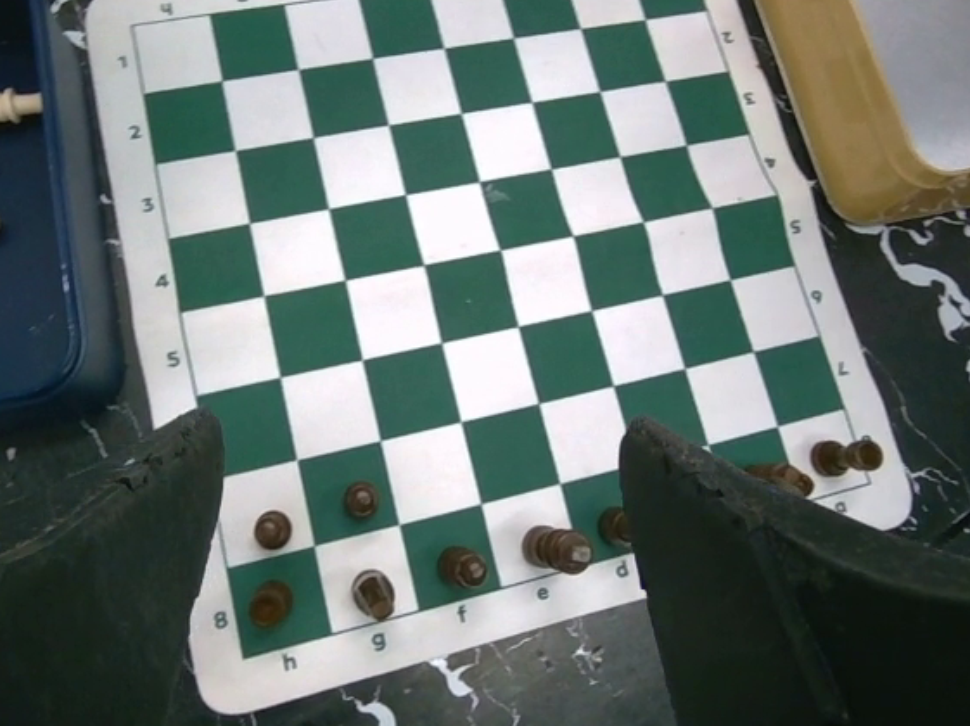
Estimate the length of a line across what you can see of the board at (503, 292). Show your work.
True span ≈ 33.2 cm
Opposite edges: (141, 358), (820, 236)
Span in pixels = √((820 − 141)² + (358 − 236)²) = 690 px
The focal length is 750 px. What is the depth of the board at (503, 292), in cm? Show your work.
Depth = focal length × true span ÷ span in pixels = 750 × 33.2 ÷ 690 = 36.1 cm
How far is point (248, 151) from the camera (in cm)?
35.0
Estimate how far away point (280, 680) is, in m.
0.302
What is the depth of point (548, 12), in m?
0.387
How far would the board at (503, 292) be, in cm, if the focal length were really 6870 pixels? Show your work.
Depth = focal length × true span ÷ span in pixels = 6870 × 33.2 ÷ 690 = 330.6 cm
